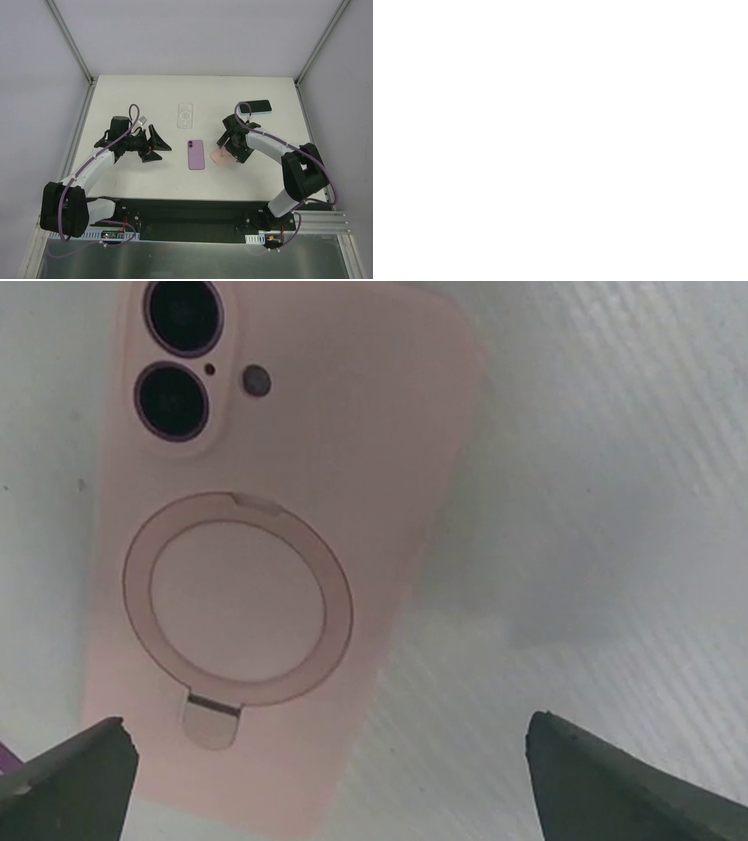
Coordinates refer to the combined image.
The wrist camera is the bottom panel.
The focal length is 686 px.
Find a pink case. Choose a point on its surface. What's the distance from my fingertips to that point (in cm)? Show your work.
Where the fingertips would meet: at (330, 730), depth ≈ 14.9 cm
Pink case: at (284, 535), depth ≈ 15.3 cm
Forward = object depth - fingertip depth = 15.3 - 14.9 = 0.4 cm
Right of the fingertips ≈ -1.0 cm
Down from the fingertips ≈ -4.3 cm
Total distance = sqrt(forward^2 + right^2 + down^2) = sqrt(0.4^2 + (-1.0)^2 + (-4.3)^2) = 4.4 cm
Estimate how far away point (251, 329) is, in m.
0.132
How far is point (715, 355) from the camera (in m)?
0.131
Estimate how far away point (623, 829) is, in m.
0.102
